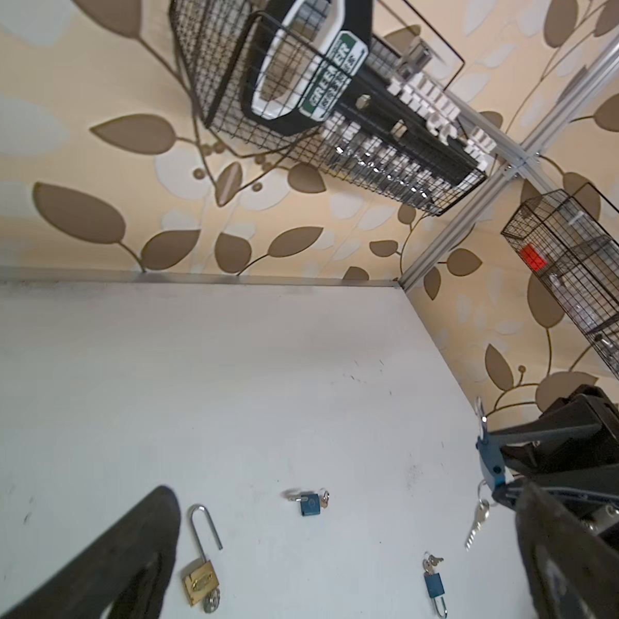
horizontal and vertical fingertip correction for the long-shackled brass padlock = left 15 cm, down 31 cm
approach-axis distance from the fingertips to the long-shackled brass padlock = 14 cm
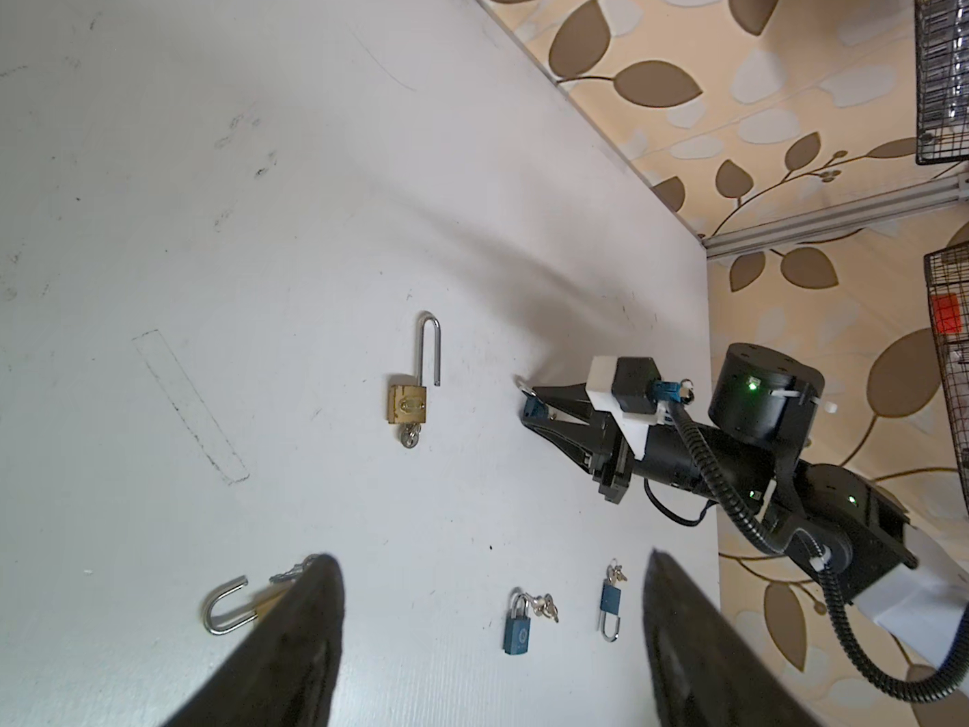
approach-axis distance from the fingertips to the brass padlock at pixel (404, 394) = 21 cm
